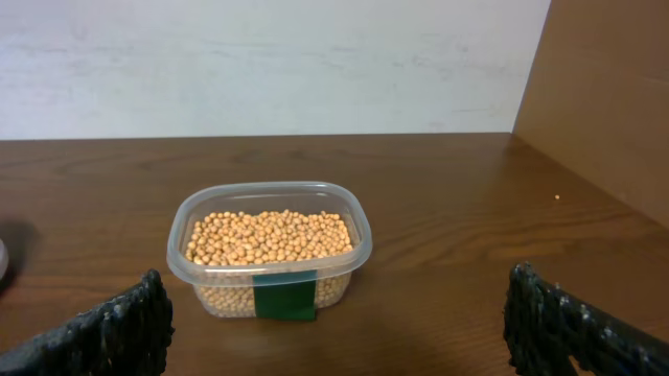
Set the gripper width for the tub: how wide is it?
0.149m
How far from the camera would you say the green label is?
0.256m
What depth does the camera see the tub at?
0.293m
